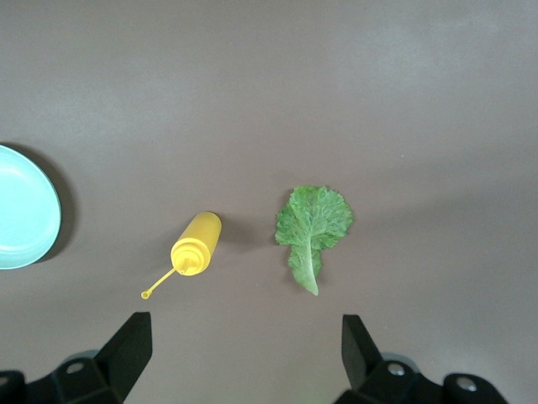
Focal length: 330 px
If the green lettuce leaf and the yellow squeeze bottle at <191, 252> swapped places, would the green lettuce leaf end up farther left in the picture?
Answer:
yes
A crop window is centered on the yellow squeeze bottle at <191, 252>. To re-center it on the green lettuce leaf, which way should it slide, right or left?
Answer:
right
